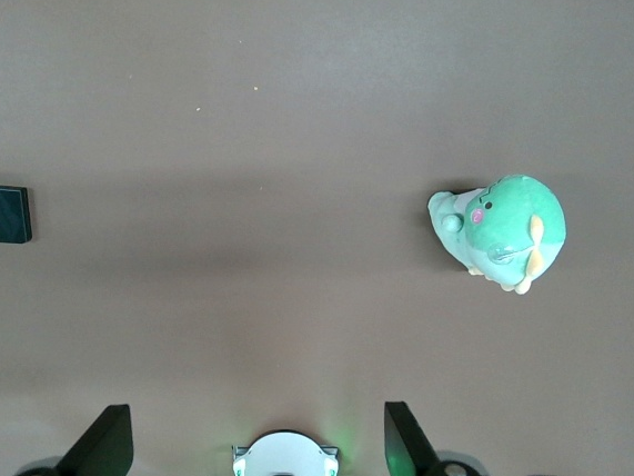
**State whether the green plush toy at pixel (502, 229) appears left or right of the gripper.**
right

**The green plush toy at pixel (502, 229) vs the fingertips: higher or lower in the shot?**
higher

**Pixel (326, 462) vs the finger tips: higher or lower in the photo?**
lower

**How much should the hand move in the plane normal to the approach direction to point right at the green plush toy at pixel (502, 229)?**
right: 24.3 centimetres and up: 5.2 centimetres

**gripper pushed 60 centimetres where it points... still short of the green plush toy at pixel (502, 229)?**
no

